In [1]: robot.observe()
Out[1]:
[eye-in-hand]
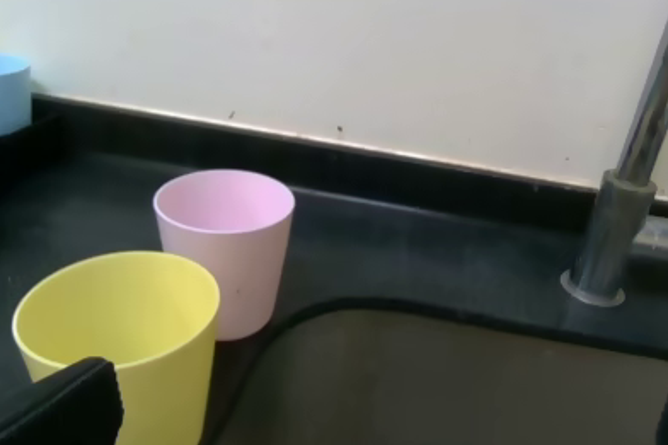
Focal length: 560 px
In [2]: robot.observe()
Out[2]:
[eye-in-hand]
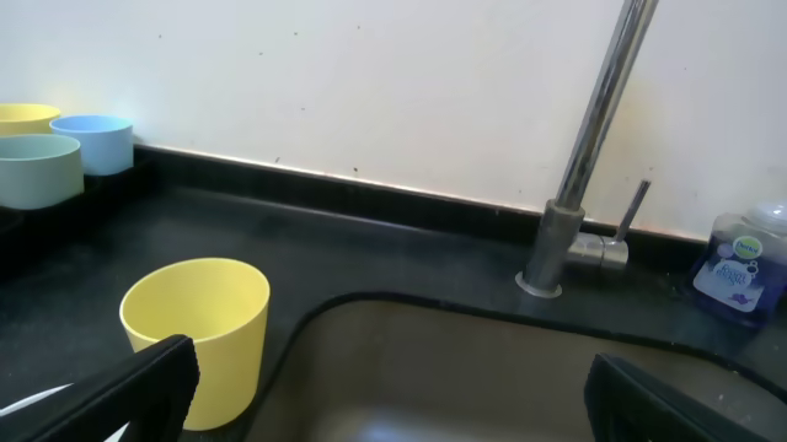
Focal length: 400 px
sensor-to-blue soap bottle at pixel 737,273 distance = 38.6 centimeters.
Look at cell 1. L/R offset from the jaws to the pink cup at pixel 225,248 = 8.8 centimeters to the left.
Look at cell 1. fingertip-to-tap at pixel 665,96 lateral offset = 16.6 centimeters to the right.
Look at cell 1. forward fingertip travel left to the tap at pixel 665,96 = 26.9 centimeters.
